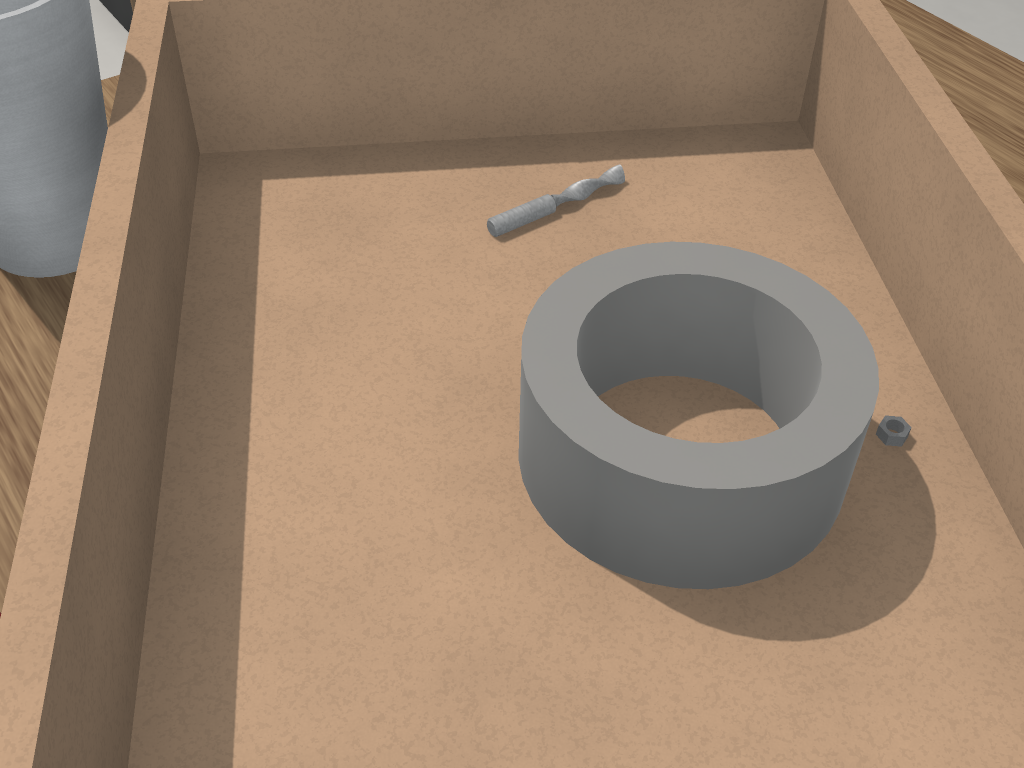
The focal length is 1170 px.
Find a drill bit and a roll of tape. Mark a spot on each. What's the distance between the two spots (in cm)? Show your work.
Drill bit: at (551, 202), depth: about 48.8 cm
Roll of tape: at (677, 485), depth: about 32.8 cm
Gap across the image: about 10.8 cm
Depth gap = 48.8 - 32.8 = 16.0 cm
Total distance = sqrt(gap across the image^2 + depth gap^2) = sqrt(10.8^2 + 16.0^2) = 19.3 cm
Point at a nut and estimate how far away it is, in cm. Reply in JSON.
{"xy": [895, 426], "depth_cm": 40.8}
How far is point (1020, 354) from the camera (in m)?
0.37
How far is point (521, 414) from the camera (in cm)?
37.7
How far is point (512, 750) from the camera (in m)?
0.32
